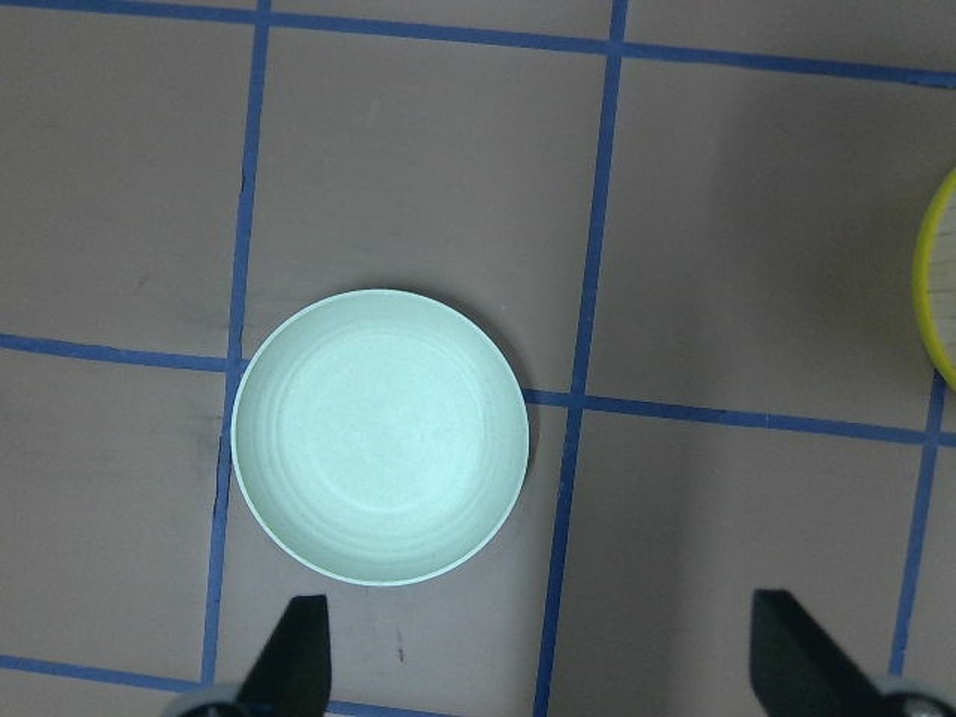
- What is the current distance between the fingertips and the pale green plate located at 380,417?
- 34 centimeters
